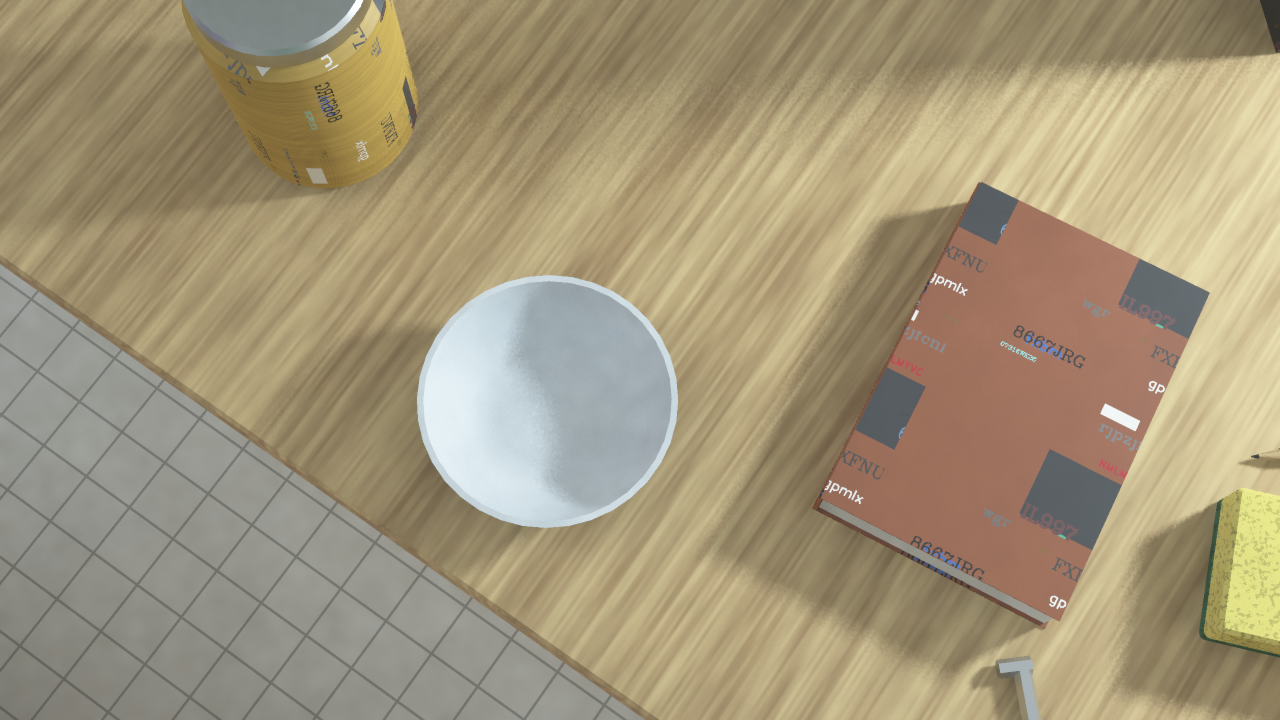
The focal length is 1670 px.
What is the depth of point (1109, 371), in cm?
79.0
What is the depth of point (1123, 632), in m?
0.784
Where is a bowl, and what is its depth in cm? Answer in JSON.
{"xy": [547, 401], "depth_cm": 80.8}
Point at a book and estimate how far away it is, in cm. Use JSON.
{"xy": [1013, 405], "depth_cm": 78.5}
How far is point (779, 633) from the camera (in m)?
0.782
